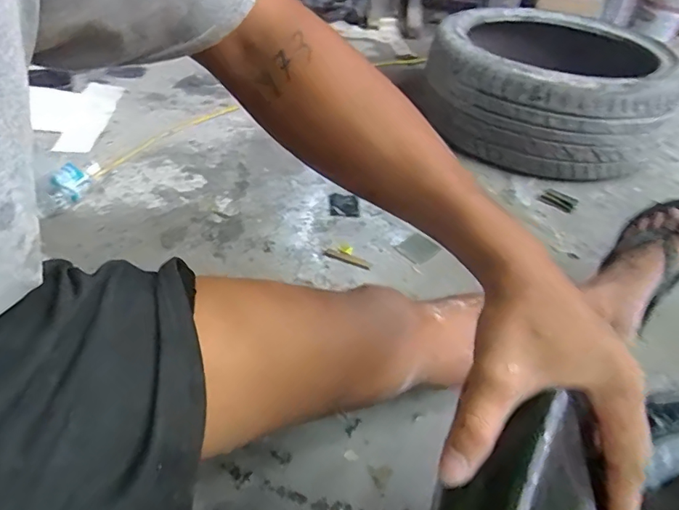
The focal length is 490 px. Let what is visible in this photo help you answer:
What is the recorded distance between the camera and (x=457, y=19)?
1.291 meters

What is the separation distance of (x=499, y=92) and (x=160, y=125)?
2.581 feet

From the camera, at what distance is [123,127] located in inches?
47.32

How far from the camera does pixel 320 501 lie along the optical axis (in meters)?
0.569

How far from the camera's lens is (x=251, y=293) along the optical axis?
1.464 feet

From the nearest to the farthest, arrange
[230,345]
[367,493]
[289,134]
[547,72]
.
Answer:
[289,134] → [230,345] → [367,493] → [547,72]

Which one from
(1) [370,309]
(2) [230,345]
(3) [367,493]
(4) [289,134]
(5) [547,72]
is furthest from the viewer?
(5) [547,72]

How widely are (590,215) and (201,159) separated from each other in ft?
2.812

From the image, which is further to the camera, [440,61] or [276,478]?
[440,61]

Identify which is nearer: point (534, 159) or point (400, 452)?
point (400, 452)

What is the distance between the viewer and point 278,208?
95.5 cm

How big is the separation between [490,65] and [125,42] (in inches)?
35.35

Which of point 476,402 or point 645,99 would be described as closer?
point 476,402

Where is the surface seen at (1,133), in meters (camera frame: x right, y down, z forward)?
(-0.157, -0.057, 0.218)

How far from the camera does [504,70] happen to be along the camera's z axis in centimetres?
99.4

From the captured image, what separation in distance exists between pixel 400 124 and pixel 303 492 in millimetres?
453

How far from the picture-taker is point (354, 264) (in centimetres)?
84.1

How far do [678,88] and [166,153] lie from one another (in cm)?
112.1

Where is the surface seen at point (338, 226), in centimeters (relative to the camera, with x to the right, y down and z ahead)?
(-0.4, -5.6, 92.6)

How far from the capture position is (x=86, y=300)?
367 millimetres

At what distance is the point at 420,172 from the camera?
0.301 m

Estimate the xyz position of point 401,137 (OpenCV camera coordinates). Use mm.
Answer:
(38, -73, 299)

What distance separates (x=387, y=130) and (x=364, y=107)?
2.0 centimetres
